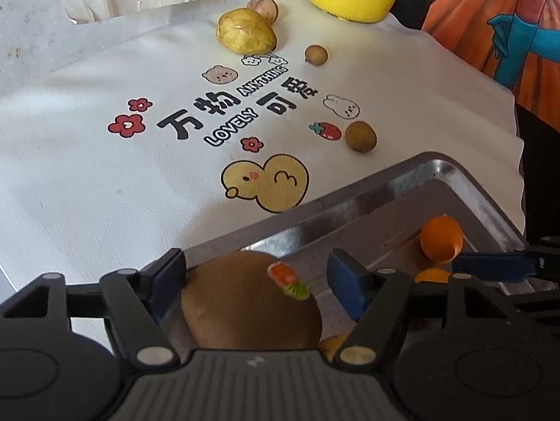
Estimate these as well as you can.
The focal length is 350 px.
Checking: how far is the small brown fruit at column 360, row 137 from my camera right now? Close to 29.7 centimeters.
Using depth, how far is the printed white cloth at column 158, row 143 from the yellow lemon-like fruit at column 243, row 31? Somewhere around 17.6 centimeters.
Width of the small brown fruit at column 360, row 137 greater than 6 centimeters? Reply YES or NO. NO.
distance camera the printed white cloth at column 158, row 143 The depth is 26.8 centimeters.
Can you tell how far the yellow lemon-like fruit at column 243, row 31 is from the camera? 36.4 centimeters, roughly.
